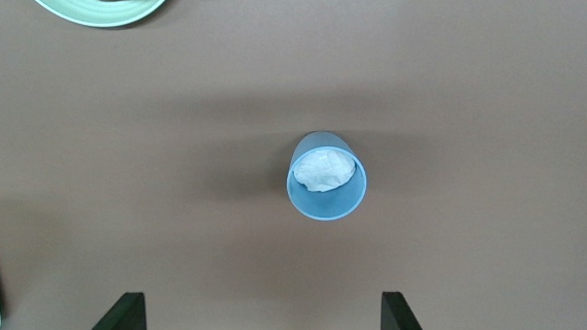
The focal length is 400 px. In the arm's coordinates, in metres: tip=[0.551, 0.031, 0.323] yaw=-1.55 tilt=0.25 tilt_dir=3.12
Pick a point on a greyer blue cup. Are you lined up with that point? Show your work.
Greyer blue cup: pixel (327, 176)
Spot straight below the gripper: (283, 110)
Error right in the picture ≈ 0.050 m
Error up in the picture ≈ -0.064 m
Picture right, in the arm's axes = (cos(yaw), sin(yaw)) = (cos(-1.55), sin(-1.55)) = (0.021, -1.000)
Picture up, in the arm's axes = (-sin(yaw), cos(yaw)) = (1.000, 0.021)
Move = error right · picture right + error up · picture up = 0.050 · (0.021, -1.000) + (-0.064) · (1.000, 0.021) = (-0.063, -0.051) m
Goal = tip + move = (0.551, 0.031) + (-0.063, -0.051) = (0.488, -0.020) m
Length of the move = √((-0.063)² + (-0.051)²) = 0.081 m
Lined up (within 0.02 m)? 0.081 ≥ 0.02, so no
